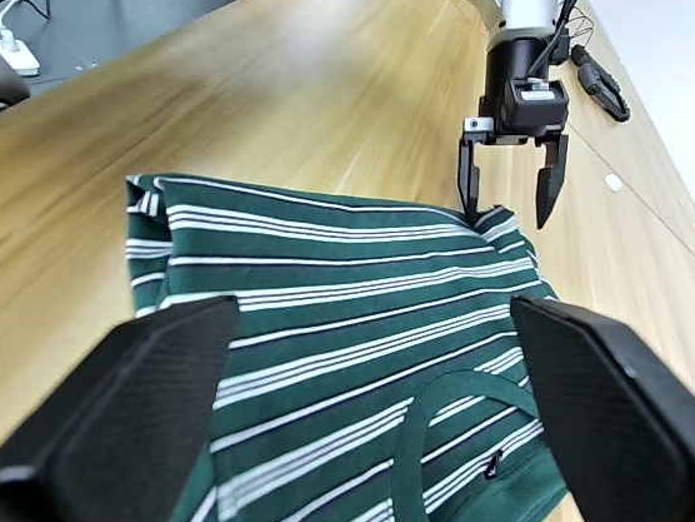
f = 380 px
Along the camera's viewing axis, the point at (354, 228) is 0.271 metres out.
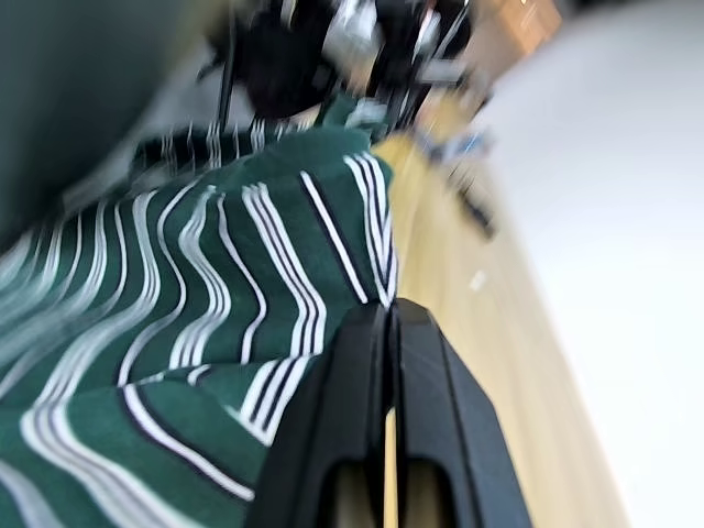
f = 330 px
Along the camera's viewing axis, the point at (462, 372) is 0.068 metres out.
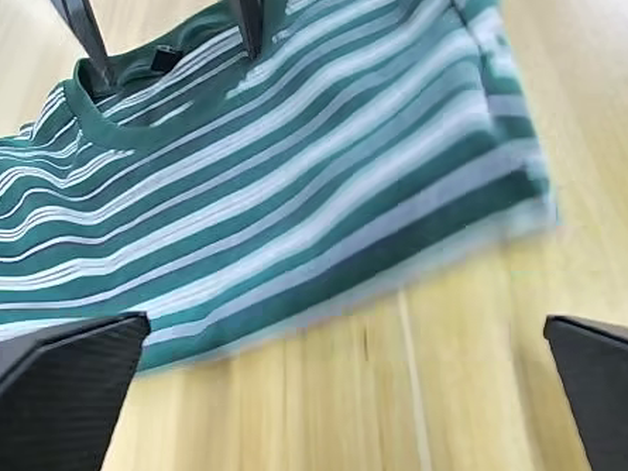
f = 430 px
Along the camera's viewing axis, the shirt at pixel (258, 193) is 0.185 metres out.
